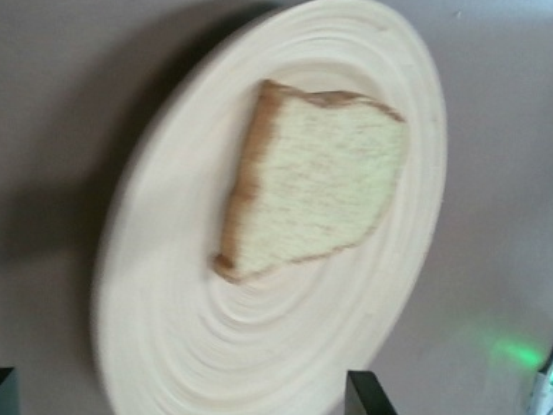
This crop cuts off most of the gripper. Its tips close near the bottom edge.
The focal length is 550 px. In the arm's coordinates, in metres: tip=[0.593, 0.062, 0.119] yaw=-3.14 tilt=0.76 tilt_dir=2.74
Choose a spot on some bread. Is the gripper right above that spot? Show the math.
Bread: at (324, 153)
Spot straight below the gripper: (12, 260)
Offset right in the picture: about 0.180 m
Offset up in the picture: about 0.022 m
Picture right, in the arm's axes = (cos(yaw), sin(yaw)) = (cos(-3.14), sin(-3.14)) = (-1.000, -0.002)
Picture up, in the arm's axes = (-sin(yaw), cos(yaw)) = (0.002, -1.000)
Move = offset right * picture right + offset up * picture up = 0.180 * (-1.000, -0.002) + 0.022 * (0.002, -1.000) = (-0.180, -0.022) m
New position = tip + move = (0.593, 0.062) + (-0.180, -0.022) = (0.413, 0.040) m
Length of the move = sqrt((-0.180)^2 + (-0.022)^2) = 0.181 m
Lined up (within 0.02 m)? 0.181 >= 0.02, so no
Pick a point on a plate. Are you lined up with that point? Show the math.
Plate: at (220, 372)
Spot straight below the gripper: (12, 260)
Offset right in the picture: about 0.110 m
Offset up in the picture: about -0.111 m
Picture right, in the arm's axes = (cos(yaw), sin(yaw)) = (cos(-3.14), sin(-3.14)) = (-1.000, -0.002)
Picture up, in the arm's axes = (-sin(yaw), cos(yaw)) = (0.002, -1.000)
Move = offset right * picture right + offset up * picture up = 0.110 * (-1.000, -0.002) + (-0.111) * (0.002, -1.000) = (-0.110, 0.111) m
New position = tip + move = (0.593, 0.062) + (-0.110, 0.111) = (0.483, 0.173) m
Length of the move = sqrt((-0.110)^2 + 0.111^2) = 0.156 m
Lined up (within 0.02 m)? 0.156 >= 0.02, so no
